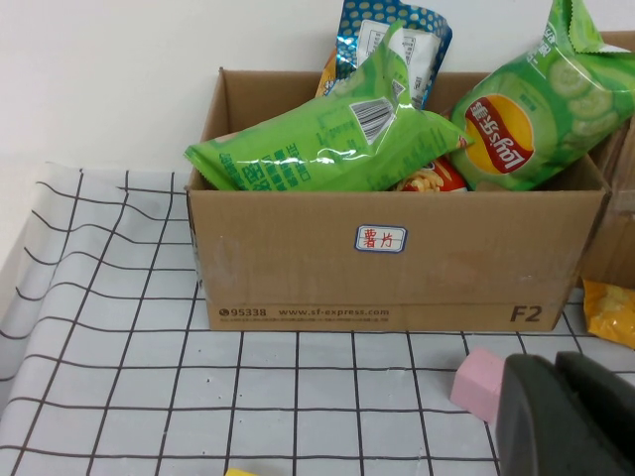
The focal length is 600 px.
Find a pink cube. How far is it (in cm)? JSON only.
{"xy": [479, 383], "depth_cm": 44.7}
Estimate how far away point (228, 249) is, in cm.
46.3
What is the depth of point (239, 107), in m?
0.609
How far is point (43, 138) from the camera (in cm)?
65.3
